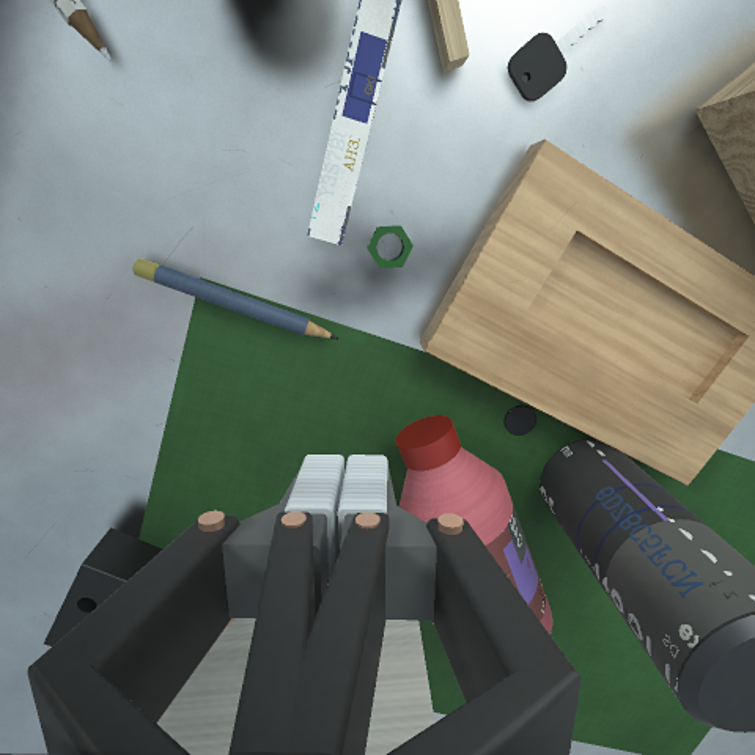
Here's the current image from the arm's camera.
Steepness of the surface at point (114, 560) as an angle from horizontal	90°
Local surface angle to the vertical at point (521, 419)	90°
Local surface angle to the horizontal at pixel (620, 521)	90°
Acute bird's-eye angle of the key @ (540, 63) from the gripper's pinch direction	39°
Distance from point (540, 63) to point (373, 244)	10.8 centimetres
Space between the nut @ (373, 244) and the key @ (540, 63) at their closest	8.0 centimetres
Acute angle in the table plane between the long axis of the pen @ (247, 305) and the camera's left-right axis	21°
